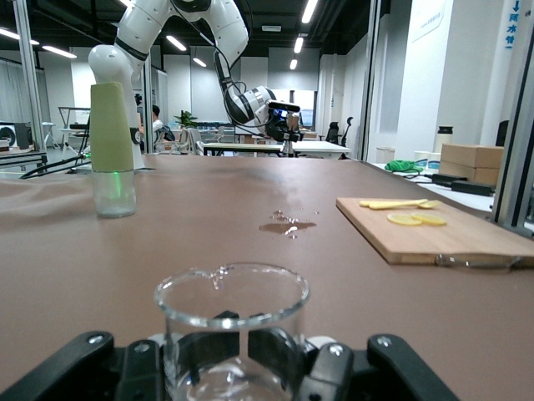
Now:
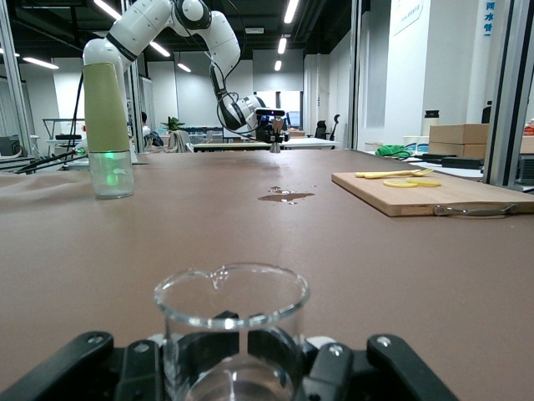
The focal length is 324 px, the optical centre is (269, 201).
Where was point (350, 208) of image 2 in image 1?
[351, 248]
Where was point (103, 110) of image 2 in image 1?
[109, 130]
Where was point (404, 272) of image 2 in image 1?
hidden
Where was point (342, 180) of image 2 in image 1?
[346, 208]
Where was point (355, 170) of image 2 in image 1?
[361, 194]
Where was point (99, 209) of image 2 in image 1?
[99, 232]
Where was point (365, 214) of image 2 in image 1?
[365, 258]
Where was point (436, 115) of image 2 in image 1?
[450, 131]
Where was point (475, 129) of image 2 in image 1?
[488, 153]
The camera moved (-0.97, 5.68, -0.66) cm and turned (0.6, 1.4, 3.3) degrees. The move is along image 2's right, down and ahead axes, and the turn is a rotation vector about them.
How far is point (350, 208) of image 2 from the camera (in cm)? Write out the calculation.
In image 1: (351, 248)
Lens distortion: small
With the camera's turn undone = (351, 248) rotated by (-0.6, -1.4, -3.3) degrees = (345, 247)
Shift in y = 247 − 208 = 39 px
Pixels from centre = 247 − 201 = 46 px
Depth = (focal length × move down − pixels from centre × move ahead) / shift = (324 × 5.68 − 46 × (-0.66)) / 39 = (1840.32 − (-30.36)) / 39 = 1870.68 / 39 = 48.0 cm
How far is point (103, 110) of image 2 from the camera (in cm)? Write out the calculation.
In image 1: (109, 130)
Lens distortion: small
With the camera's turn undone = (109, 130) rotated by (-0.6, -1.4, -3.3) degrees = (96, 142)
Shift in y = 142 − 110 = 32 px
Pixels from centre = 142 − 201 = -59 px
Depth = (focal length × move down − pixels from centre × move ahead) / shift = (324 × 5.68 − (-59) × (-0.66)) / 32 = (1840.32 − 38.94) / 32 = 1801.38 / 32 = 56.3 cm
